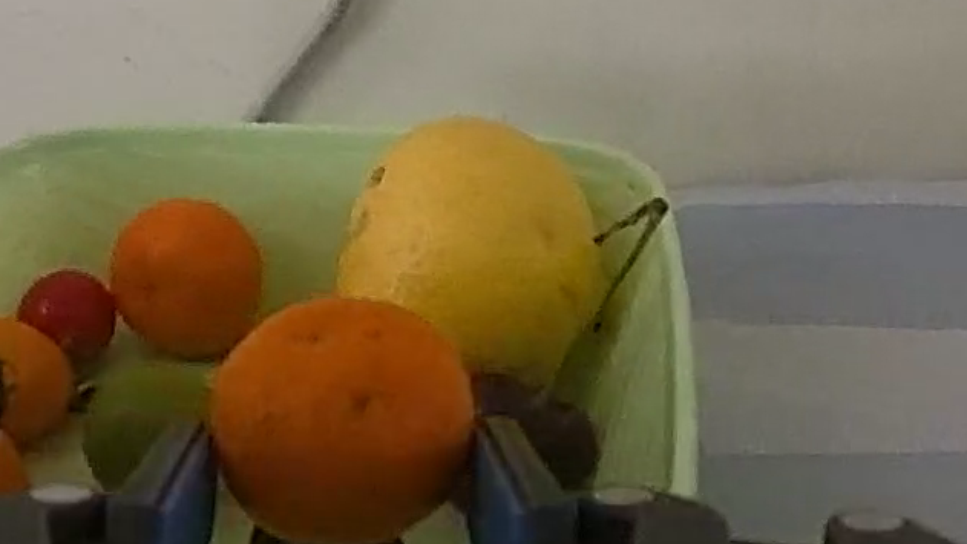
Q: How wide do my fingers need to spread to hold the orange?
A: 3.2 centimeters
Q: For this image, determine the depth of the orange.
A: 13.0 centimeters
